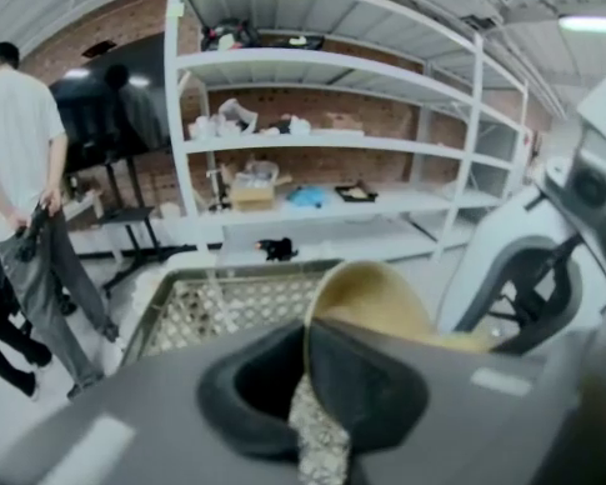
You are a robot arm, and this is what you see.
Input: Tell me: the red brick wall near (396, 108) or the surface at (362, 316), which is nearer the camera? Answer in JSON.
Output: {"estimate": "surface at (362, 316)"}
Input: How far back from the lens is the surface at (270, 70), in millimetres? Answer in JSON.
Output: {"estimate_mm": 830}
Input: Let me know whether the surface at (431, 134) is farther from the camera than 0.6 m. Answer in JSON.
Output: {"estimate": true}
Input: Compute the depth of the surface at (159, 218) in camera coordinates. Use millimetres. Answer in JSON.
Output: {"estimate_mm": 1470}
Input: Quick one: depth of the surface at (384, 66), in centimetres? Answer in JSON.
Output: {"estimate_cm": 68.0}
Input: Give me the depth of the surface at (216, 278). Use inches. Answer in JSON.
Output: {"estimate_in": 21.9}
